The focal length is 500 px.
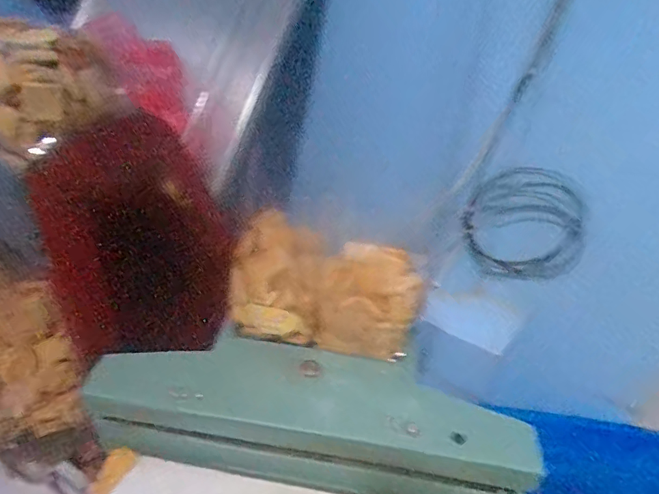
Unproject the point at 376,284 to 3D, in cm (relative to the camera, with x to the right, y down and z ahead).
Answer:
(4.5, 3.7, 49.4)

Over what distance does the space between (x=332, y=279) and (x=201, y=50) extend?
1.366ft

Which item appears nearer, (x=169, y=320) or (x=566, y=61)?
(x=566, y=61)

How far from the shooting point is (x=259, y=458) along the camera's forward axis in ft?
1.706

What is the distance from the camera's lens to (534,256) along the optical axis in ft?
3.020

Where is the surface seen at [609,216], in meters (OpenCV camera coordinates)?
(0.470, -0.051, 0.875)

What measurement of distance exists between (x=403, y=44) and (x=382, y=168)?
0.242m

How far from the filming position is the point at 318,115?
2.865 ft

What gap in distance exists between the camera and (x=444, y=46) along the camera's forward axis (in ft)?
2.699

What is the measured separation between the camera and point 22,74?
419 millimetres

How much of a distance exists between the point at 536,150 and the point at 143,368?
663 mm

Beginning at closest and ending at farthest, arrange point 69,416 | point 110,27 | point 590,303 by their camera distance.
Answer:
1. point 110,27
2. point 69,416
3. point 590,303

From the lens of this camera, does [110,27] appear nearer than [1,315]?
Yes

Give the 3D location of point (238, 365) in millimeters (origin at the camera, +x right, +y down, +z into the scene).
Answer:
(-97, 126, 531)

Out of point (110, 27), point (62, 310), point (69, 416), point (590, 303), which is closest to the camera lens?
point (110, 27)

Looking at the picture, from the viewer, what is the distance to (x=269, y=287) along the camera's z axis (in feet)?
1.695

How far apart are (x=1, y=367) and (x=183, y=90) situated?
0.473 meters

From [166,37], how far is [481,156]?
498 millimetres

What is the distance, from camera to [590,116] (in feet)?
2.608

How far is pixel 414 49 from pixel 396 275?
1.633ft

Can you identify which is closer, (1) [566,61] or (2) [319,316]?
(2) [319,316]

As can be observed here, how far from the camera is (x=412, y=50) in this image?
84.1 centimetres

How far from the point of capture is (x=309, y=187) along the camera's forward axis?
953 mm
